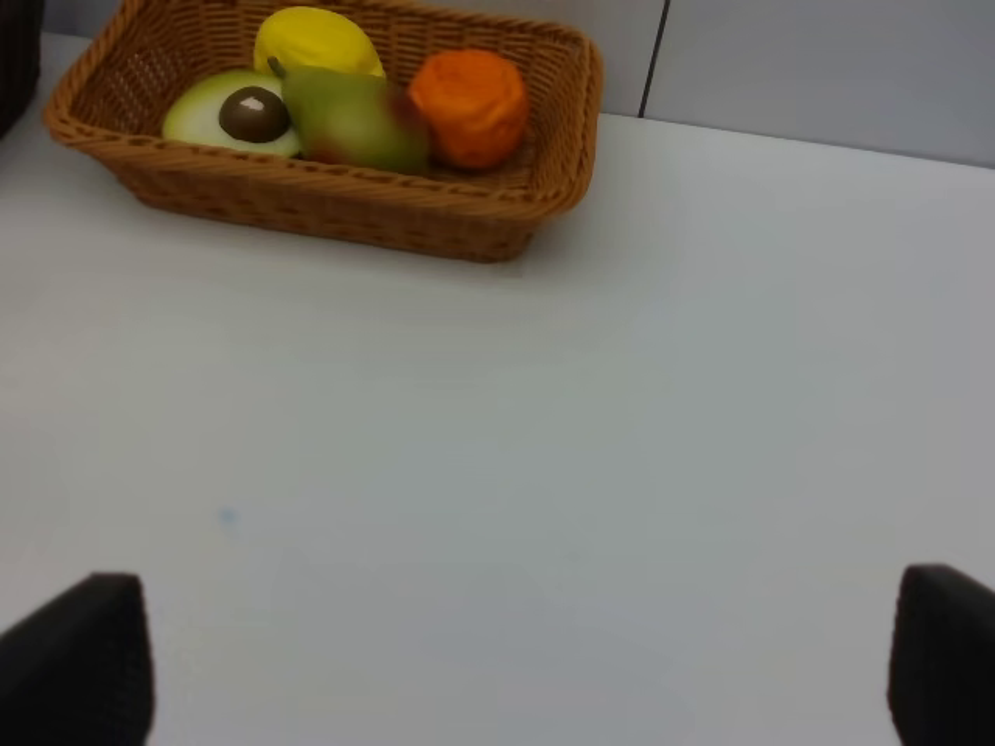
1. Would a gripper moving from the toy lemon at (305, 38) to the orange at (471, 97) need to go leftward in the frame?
No
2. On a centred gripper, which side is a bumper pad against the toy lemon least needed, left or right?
Right
